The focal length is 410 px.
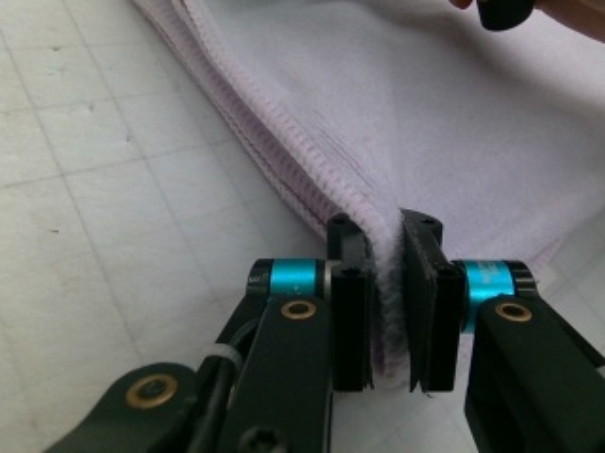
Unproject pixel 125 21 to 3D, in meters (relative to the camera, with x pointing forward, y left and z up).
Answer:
(0.147, 0.061, 0.071)

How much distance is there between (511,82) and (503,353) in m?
0.173

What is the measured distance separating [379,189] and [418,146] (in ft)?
0.119

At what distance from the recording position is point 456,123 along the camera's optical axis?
16.1cm

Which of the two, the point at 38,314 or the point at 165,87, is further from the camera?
the point at 165,87

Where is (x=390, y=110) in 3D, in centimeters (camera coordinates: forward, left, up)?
(15.2, -3.3, 4.4)

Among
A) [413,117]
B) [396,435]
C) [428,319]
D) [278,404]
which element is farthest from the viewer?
[413,117]

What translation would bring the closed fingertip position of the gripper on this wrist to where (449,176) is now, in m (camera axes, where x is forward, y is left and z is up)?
(0.028, -0.031, 0.025)

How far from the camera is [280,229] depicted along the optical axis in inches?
4.61

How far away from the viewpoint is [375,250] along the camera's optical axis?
9.1cm

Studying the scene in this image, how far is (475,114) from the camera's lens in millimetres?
168

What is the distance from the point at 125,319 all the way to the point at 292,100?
0.081 meters

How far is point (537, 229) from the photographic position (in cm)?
14.7

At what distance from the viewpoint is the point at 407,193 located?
4.96 inches

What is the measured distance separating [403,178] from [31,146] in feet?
0.341

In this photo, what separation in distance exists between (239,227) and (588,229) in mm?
151

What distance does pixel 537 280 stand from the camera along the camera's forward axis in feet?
0.447

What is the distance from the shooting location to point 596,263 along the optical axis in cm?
15.7

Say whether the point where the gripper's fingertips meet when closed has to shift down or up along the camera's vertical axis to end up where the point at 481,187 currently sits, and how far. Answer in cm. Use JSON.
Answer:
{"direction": "up", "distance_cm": 2.2}

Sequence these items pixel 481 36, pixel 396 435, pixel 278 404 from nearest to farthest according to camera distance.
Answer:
1. pixel 278 404
2. pixel 396 435
3. pixel 481 36

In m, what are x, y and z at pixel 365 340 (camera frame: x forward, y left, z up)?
(0.075, -0.012, -0.021)

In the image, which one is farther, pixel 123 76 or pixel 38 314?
pixel 123 76

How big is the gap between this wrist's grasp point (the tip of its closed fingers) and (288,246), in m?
0.025

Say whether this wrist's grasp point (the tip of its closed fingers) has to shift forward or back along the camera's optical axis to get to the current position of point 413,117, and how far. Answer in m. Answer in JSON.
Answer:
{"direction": "forward", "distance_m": 0.043}

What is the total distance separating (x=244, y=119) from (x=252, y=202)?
0.024 m

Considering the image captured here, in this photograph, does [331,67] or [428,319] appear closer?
[428,319]

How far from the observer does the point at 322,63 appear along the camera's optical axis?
6.07 inches
